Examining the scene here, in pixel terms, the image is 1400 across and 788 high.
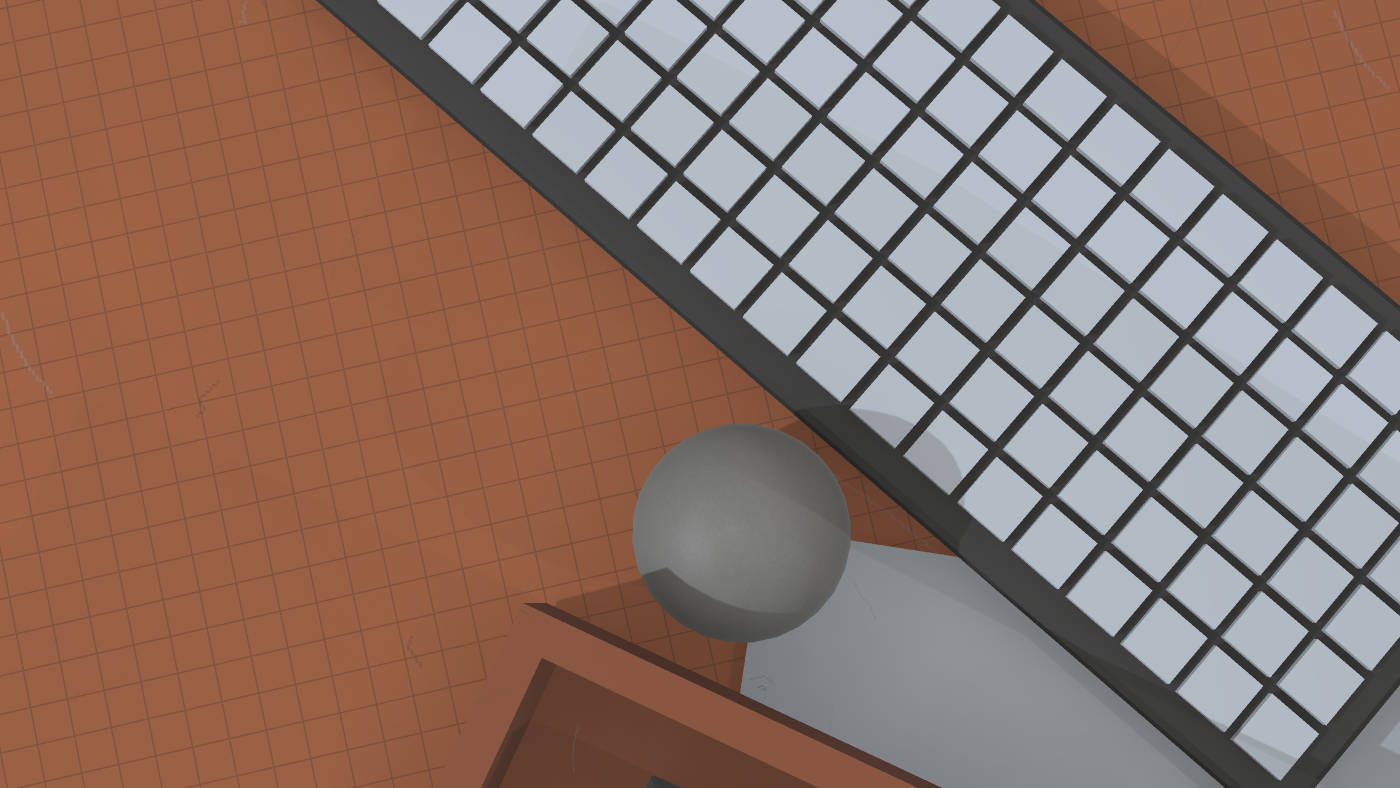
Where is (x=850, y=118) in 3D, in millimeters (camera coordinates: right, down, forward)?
(41, -75, 526)

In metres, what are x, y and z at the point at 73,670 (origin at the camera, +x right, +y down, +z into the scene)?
(-0.171, 0.076, 0.529)

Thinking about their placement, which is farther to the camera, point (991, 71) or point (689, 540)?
point (991, 71)

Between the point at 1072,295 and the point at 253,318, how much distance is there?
0.741 ft

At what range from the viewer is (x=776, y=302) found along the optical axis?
52.1cm

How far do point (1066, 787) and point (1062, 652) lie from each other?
0.119 ft

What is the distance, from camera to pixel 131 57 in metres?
0.548

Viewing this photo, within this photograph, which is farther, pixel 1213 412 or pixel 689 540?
pixel 1213 412

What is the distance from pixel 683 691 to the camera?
45.2 cm

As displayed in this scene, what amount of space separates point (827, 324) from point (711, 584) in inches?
3.39

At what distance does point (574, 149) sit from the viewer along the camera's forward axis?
52.5cm

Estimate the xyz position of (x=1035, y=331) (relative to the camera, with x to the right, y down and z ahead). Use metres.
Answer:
(0.090, -0.017, 0.520)

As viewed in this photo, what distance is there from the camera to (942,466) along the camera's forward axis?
0.516 m

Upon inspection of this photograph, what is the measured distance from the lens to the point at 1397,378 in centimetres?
51.9

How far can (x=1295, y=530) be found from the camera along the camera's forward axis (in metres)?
0.514

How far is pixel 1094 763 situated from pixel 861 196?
0.546 feet

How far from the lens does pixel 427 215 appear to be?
1.782 ft

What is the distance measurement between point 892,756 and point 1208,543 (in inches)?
4.03

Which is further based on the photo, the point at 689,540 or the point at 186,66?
the point at 186,66

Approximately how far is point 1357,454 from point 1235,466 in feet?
0.106

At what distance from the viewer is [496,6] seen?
0.530m
